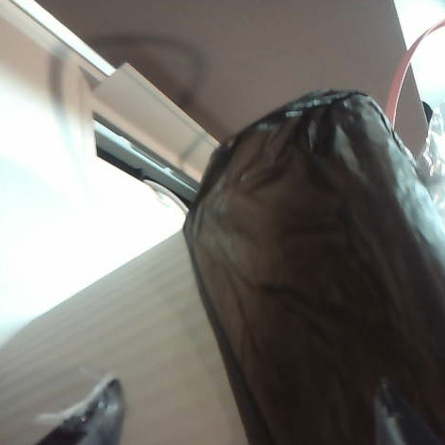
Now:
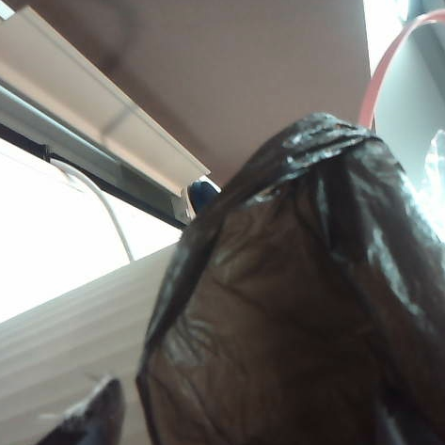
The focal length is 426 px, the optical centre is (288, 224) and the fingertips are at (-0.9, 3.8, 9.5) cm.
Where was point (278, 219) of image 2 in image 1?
[280, 143]
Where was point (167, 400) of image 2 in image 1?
[204, 254]
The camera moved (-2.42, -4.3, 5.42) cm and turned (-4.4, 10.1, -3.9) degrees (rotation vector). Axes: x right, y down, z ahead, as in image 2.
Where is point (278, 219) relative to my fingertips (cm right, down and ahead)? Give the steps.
In image 1: (280, 143)
Lens distortion: small
With the camera's turn undone = (280, 143) rotated by (4.4, -10.1, 3.9) degrees = (210, 104)
Disparity in y = 104 - 219 = -115 px
Pixels from centre = 104 - 224 = -120 px
Depth = (focal length * move down - pixels from centre * move ahead) / disparity = (426 * (-4.3) - (-120) * 5.42) / (-115) = (-1831.8 - (-650.4)) / (-115) = -1181.4 / (-115) = 10.3 cm
Right of the camera = (x - centre x) * depth / focal length = (278 - 288) * 10.3 / 426 = -0.2 cm
Down from the camera = (y - centre y) * depth / focal length = (219 - 224) * 10.3 / 426 = -0.1 cm
From the fingertips = (right, down, depth) - fingertips = (-0.2, -0.1, 10.3) - (-0.9, 3.8, 9.5) = (0.7, -3.9, 0.8) cm
Between the fingers? no
